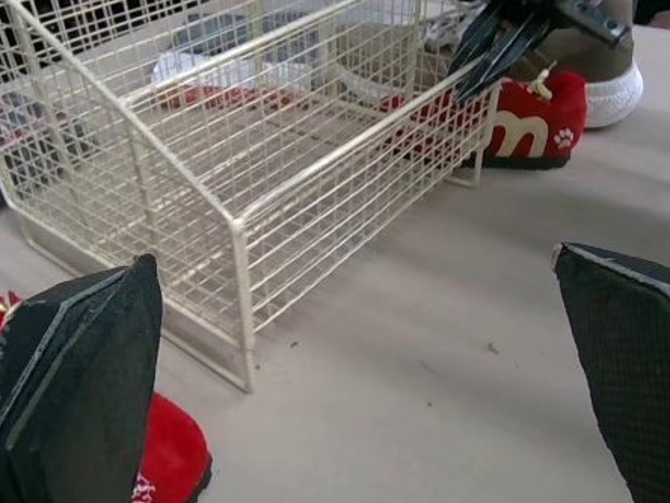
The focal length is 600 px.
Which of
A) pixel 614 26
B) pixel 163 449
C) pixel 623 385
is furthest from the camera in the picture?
pixel 614 26

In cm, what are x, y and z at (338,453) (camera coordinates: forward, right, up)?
(27.3, 0.2, -9.1)

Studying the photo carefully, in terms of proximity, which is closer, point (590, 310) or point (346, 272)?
point (590, 310)

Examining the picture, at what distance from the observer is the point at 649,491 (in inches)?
3.11

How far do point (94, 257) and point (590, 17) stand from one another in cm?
32.5

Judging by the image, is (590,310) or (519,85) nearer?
(590,310)

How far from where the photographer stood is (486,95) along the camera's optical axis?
1.321ft

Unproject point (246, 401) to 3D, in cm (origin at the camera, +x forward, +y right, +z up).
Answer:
(29.4, -4.3, -7.3)

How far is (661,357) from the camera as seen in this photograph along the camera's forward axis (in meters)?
0.075

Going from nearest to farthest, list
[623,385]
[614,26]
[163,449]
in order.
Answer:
1. [623,385]
2. [163,449]
3. [614,26]

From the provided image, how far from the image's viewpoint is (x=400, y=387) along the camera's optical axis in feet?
0.993

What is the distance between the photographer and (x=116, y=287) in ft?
0.265

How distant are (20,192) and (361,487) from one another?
28.6 cm

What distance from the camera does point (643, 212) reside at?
0.421 m

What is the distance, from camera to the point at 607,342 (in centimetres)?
8.8

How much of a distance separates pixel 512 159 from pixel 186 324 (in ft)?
0.907

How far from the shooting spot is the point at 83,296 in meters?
0.075

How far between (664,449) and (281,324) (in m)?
0.269

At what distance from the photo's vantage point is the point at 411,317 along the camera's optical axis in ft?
1.118

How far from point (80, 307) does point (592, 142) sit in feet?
1.636

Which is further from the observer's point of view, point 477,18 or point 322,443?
point 477,18

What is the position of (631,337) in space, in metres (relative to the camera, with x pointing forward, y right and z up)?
(0.082, 0.039, -0.011)

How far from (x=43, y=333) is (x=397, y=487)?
0.223m
